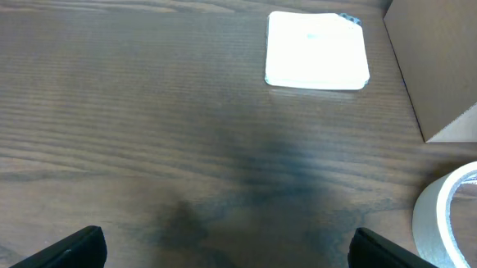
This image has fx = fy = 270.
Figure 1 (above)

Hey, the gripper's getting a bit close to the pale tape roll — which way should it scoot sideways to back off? Left
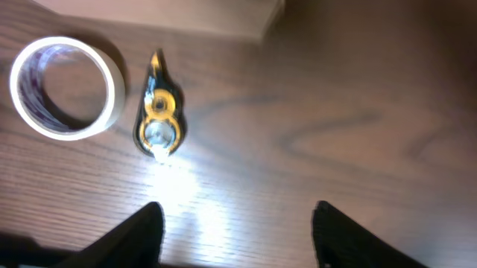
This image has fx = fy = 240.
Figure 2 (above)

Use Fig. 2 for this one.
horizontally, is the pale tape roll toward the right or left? Left
